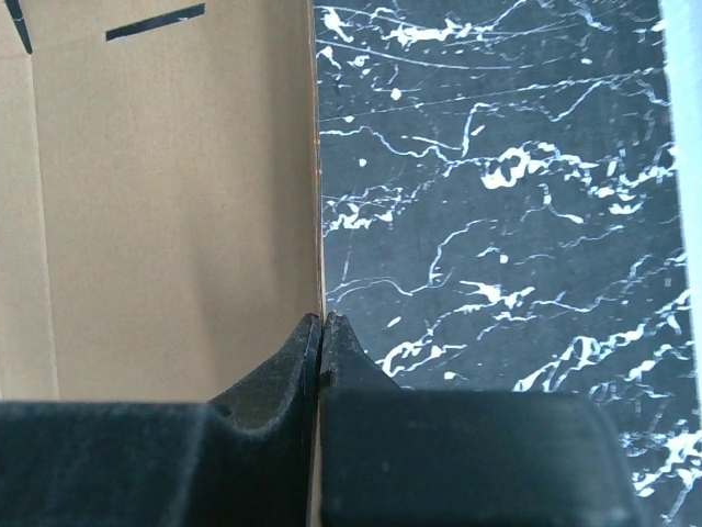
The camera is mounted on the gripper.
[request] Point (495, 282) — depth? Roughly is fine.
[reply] 0.34 m
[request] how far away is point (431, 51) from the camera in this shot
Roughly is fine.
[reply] 0.30 m
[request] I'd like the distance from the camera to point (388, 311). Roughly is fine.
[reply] 0.31 m
